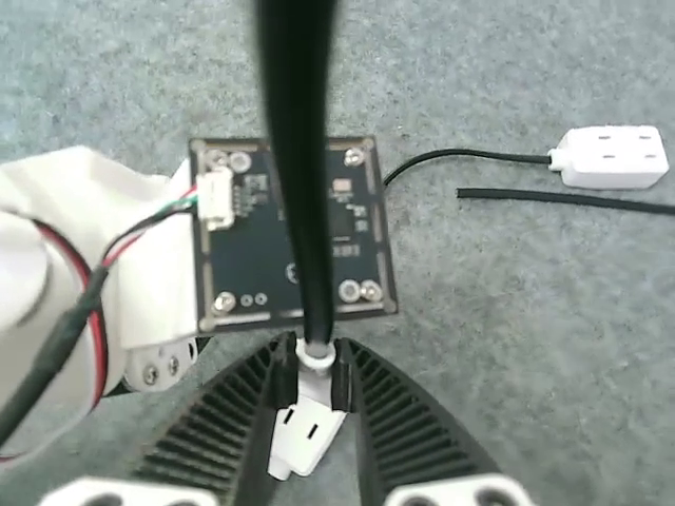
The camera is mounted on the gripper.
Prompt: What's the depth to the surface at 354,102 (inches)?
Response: 10.7 inches

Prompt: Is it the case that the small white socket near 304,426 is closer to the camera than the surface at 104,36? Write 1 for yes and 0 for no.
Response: 1

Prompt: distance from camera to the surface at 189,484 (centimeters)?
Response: 7.6 centimeters

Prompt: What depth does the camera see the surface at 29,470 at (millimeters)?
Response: 210 millimeters

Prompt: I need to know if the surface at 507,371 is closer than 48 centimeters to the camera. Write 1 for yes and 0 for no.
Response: 1

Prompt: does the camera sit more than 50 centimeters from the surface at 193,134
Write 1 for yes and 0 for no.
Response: 0

